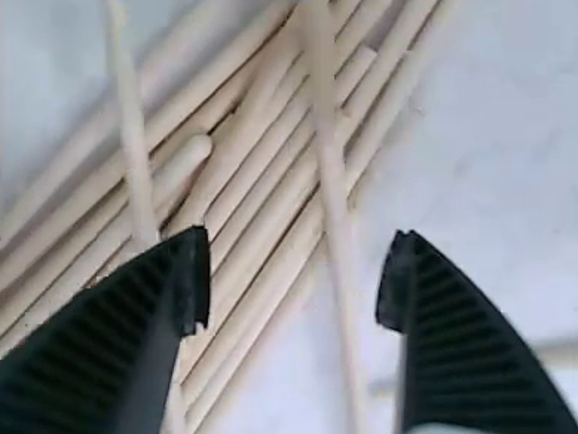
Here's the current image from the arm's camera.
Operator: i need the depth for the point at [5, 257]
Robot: It's 6.6in away.
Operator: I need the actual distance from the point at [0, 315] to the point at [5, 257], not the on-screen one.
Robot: Looks like 0.6in.
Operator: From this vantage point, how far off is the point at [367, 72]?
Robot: I'd estimate 6.1in.
